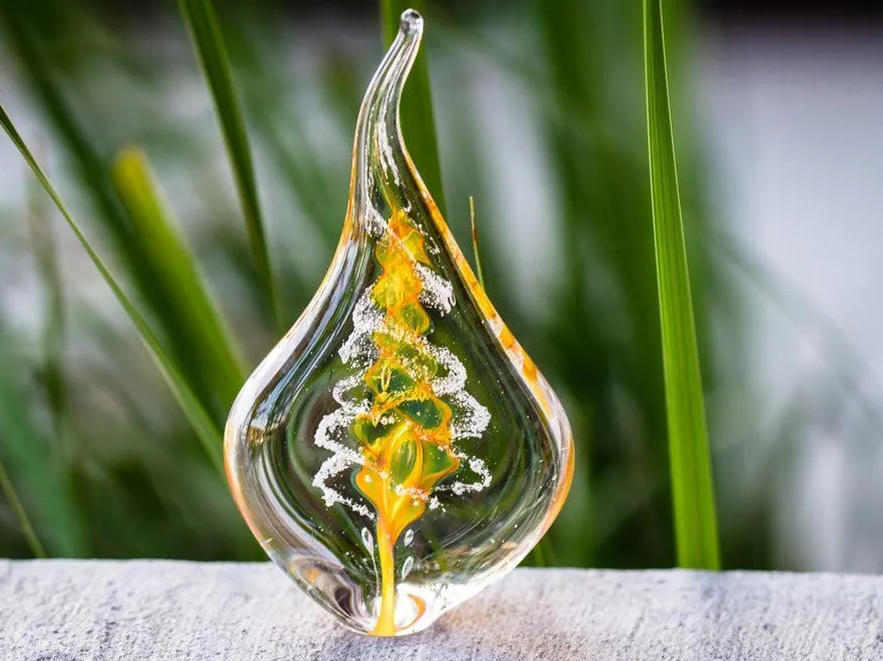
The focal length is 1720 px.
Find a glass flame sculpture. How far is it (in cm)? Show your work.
Position in the image: (394, 410)
Edge pixels: (399, 630), (404, 15)
Span in pixels = √((404 − 399)² + (630 − 15)²) = 615 px
Real span ≈ 14.8 cm
Distance from the camera = focal length × real span / span in pixels = 1720 × 14.8 / 615 = 41.4 cm
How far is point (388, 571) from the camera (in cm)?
41.7
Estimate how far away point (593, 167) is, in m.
0.570
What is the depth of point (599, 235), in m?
0.572
